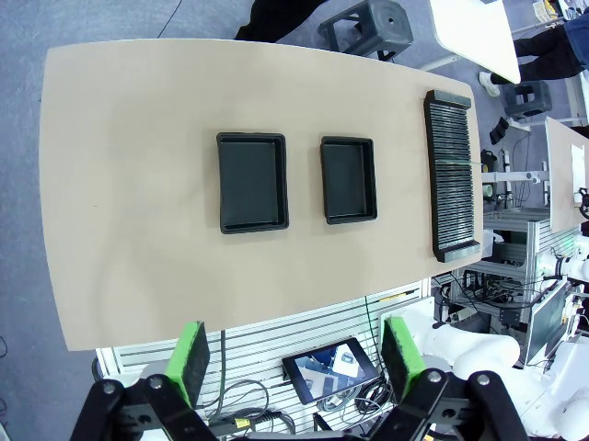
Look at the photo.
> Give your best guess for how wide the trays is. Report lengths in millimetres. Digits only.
130
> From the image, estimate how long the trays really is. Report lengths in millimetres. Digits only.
191
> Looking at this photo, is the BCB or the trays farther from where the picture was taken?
BCB
